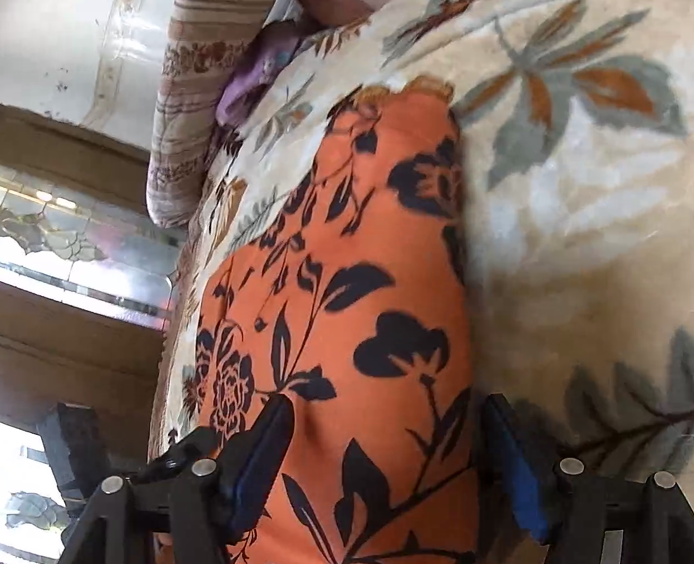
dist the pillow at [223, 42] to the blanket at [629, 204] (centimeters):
52.5
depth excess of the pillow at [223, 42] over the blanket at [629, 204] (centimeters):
29.2
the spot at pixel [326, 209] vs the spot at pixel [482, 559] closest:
spot at pixel [482, 559]
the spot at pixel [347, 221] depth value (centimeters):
14.1
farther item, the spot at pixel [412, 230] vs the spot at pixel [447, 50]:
spot at pixel [447, 50]
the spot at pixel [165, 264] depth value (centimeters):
105.4
